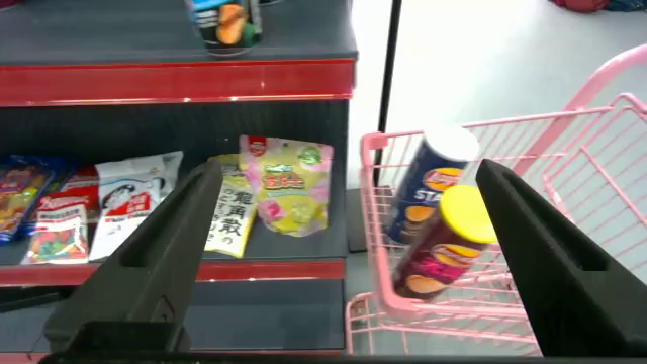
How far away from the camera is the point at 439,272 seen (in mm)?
373

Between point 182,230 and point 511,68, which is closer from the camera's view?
point 182,230

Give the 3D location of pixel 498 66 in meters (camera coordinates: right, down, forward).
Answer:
(1.111, -0.753, 2.072)

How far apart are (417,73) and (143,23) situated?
1875 mm

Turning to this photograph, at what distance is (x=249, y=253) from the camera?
65.4 cm

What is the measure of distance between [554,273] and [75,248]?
0.796 meters

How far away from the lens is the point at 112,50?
0.354 meters

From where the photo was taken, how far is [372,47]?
6.979 feet

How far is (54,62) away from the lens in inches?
13.42

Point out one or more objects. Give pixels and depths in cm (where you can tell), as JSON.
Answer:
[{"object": "pale green bag", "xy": [286, 182], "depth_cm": 60.2}, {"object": "pink wire cart", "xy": [366, 216]}]

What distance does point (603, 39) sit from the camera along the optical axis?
89.20 inches

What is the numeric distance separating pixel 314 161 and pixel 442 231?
0.283 m

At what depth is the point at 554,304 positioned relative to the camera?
0.082 meters

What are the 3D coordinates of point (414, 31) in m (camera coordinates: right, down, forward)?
(0.653, -1.079, 2.310)

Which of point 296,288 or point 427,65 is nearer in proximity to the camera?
point 296,288

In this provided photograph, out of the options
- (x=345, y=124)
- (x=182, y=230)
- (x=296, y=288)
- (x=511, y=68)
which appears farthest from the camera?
(x=511, y=68)

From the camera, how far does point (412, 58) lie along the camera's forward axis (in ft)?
6.960

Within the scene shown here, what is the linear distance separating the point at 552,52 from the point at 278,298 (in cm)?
236.3
